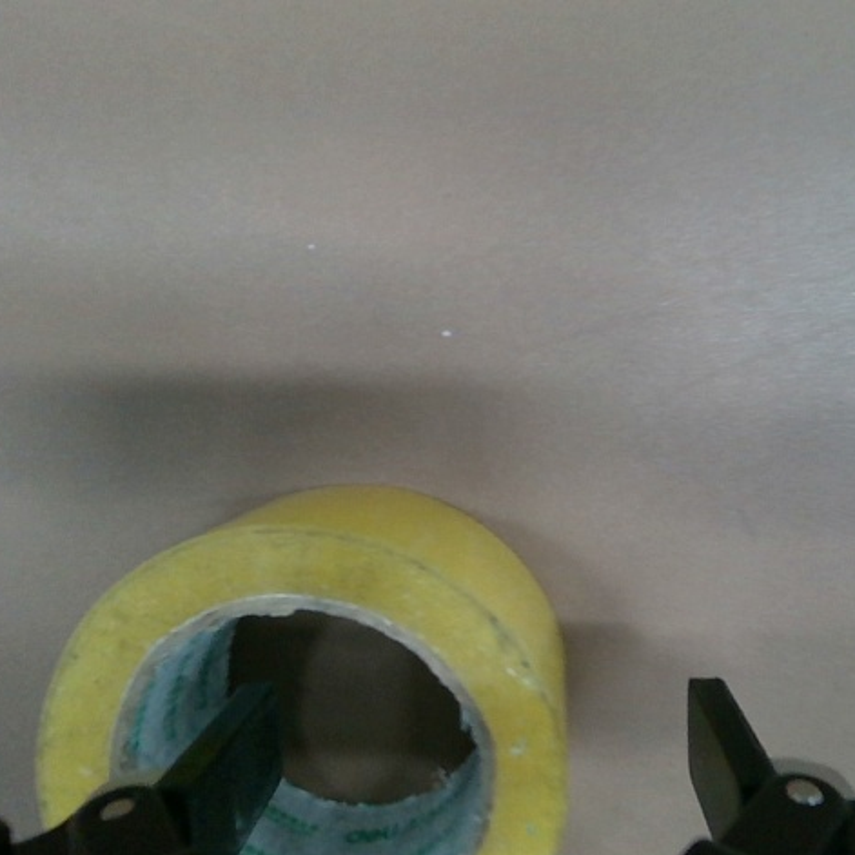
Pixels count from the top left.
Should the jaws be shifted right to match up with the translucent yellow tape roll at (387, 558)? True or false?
False.
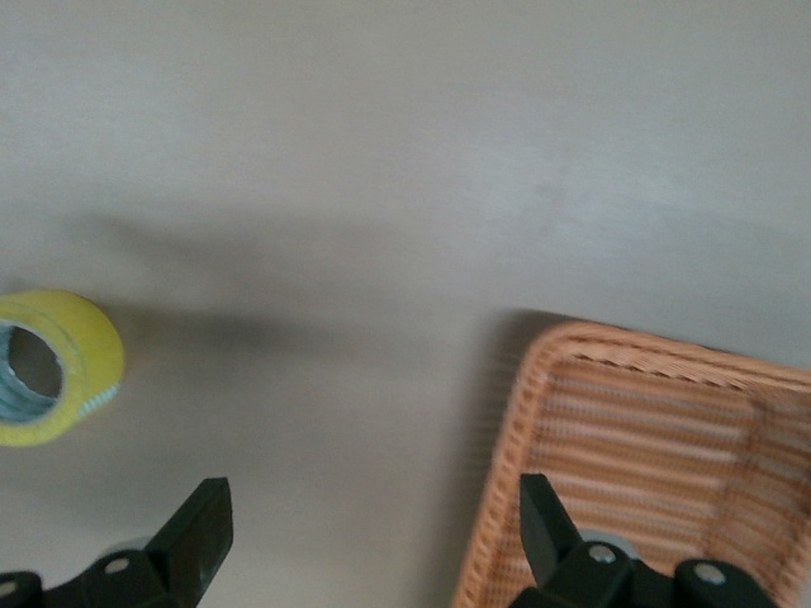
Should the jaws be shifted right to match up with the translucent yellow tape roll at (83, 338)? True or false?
False.
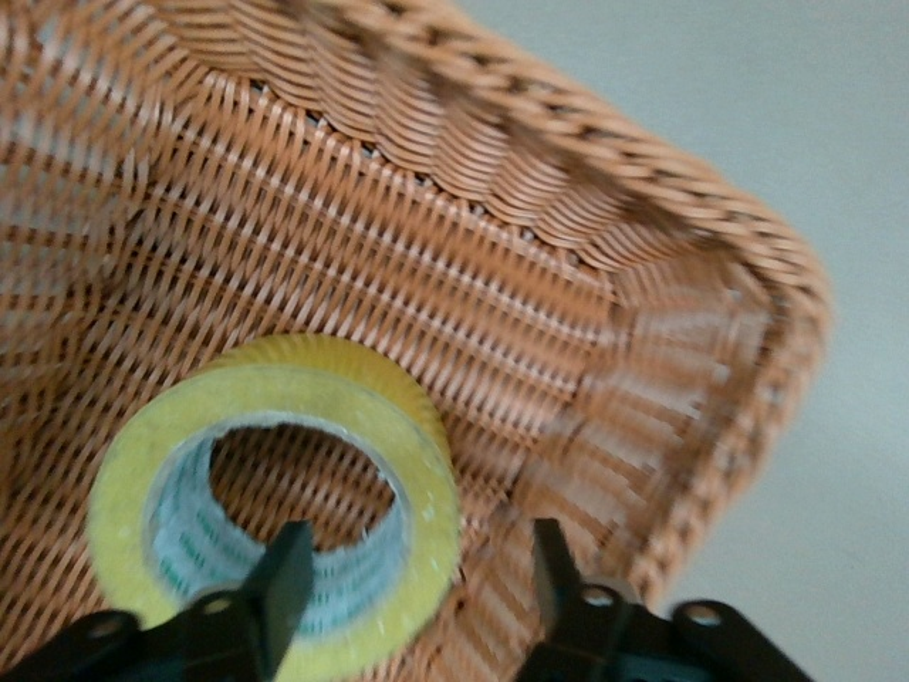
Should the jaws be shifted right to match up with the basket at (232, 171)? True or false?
False.
